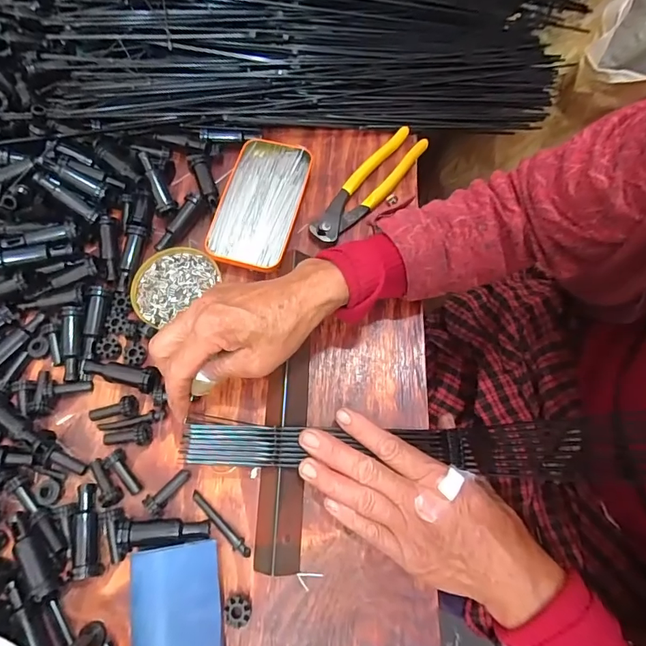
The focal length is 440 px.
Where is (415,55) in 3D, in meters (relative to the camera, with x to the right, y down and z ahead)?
(0.104, -0.305, 0.498)

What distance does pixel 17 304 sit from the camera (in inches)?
15.55

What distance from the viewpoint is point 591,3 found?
55.0 centimetres

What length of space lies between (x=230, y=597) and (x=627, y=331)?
454 mm

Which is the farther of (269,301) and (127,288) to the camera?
(127,288)

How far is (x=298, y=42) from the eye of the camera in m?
0.49

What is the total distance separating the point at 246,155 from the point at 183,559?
1.222 feet

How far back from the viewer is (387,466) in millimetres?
345

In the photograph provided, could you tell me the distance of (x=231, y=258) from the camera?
41.1 cm

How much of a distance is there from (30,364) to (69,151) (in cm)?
22.1

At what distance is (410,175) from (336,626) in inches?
16.09

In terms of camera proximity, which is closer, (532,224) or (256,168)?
(532,224)

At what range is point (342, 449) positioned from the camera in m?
0.34

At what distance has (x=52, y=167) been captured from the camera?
0.40 metres

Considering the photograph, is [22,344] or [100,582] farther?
[22,344]

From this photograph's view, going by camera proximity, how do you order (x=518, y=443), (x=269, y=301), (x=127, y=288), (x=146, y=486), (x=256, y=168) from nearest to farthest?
(x=269, y=301) < (x=146, y=486) < (x=127, y=288) < (x=256, y=168) < (x=518, y=443)

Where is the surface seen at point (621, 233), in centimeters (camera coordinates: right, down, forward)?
(21.1, -6.4, 32.6)

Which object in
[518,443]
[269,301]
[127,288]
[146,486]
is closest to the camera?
[269,301]

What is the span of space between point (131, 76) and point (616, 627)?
0.62m

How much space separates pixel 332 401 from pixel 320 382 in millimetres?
19

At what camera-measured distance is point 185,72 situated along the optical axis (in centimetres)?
46.2

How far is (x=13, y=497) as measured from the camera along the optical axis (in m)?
0.35

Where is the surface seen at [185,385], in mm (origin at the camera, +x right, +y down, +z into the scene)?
(-102, 45, 320)
